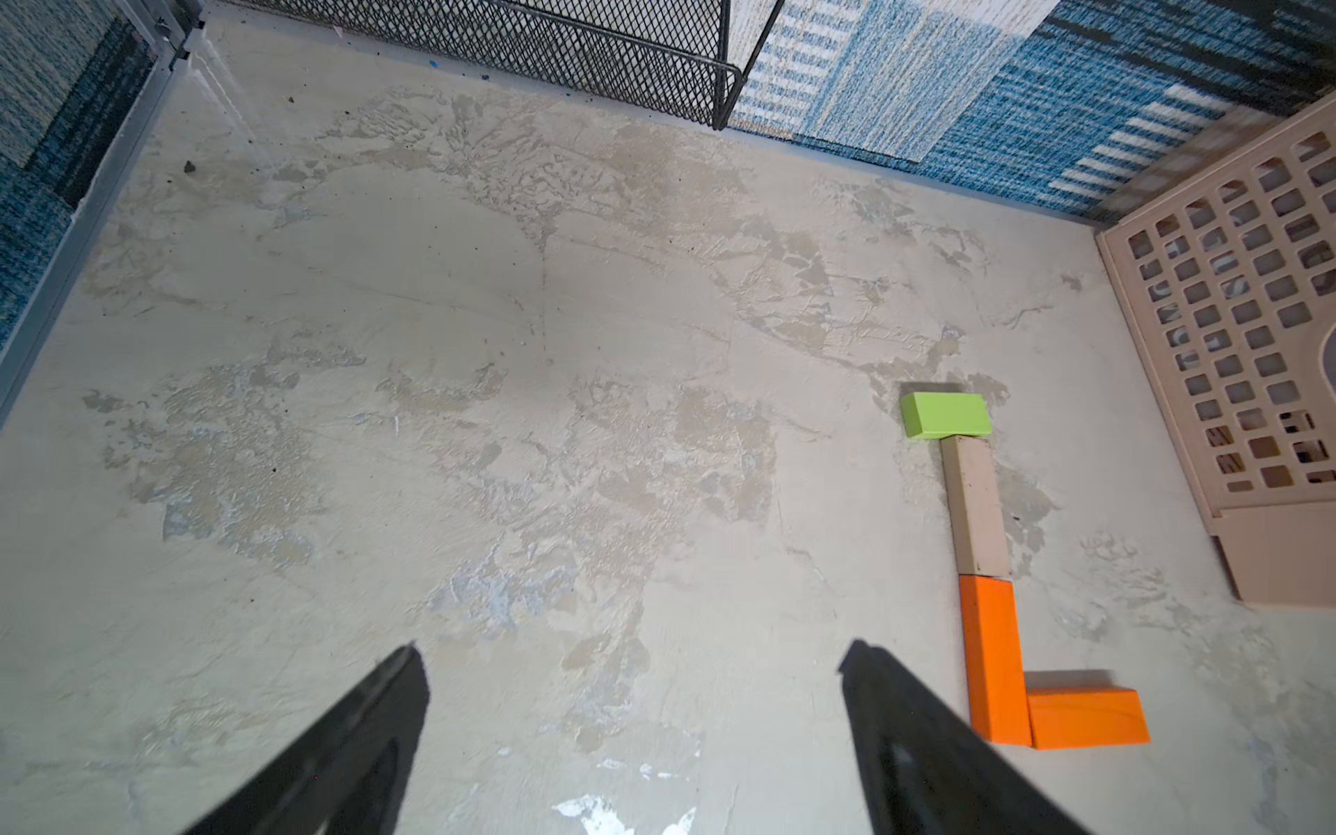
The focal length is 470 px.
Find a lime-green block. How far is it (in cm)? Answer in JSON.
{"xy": [939, 412], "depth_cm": 33.8}
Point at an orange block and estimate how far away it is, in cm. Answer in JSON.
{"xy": [999, 714], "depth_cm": 28.6}
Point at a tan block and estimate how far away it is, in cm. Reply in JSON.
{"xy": [967, 456], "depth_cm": 33.4}
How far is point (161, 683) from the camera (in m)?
0.216
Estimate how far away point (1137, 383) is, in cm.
41.2
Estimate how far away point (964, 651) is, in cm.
30.5
